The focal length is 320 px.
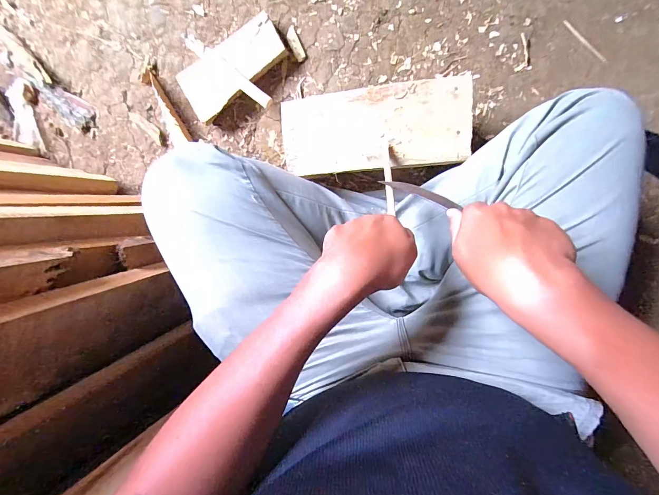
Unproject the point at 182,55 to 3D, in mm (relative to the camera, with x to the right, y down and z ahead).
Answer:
(-276, -358, 607)

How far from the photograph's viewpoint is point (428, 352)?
382 mm

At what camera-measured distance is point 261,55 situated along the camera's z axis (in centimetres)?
55.9

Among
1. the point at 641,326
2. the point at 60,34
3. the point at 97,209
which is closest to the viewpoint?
the point at 641,326

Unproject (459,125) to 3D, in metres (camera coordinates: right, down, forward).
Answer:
(0.182, -0.170, 0.455)

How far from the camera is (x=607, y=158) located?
13.29 inches

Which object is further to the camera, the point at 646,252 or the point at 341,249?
the point at 646,252

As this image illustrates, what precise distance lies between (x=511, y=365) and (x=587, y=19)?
0.592m

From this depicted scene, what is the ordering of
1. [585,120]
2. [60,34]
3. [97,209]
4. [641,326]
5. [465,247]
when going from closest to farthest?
[641,326], [465,247], [585,120], [97,209], [60,34]

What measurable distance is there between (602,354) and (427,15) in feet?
1.922

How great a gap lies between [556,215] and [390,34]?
1.396ft

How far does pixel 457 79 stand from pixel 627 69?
34.4cm

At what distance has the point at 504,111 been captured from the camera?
0.573 meters

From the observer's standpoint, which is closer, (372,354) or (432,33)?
(372,354)

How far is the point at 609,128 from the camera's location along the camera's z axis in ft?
1.114

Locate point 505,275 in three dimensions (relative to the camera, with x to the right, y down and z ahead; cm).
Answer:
(13.8, 2.2, 25.3)

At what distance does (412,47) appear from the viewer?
570mm

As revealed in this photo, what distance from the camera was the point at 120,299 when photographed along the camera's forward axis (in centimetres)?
45.0

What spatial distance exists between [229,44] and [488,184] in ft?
1.589

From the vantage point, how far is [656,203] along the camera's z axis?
0.554 m

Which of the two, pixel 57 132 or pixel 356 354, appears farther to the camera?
pixel 57 132

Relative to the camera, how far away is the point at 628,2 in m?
0.531

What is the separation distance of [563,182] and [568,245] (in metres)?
0.135
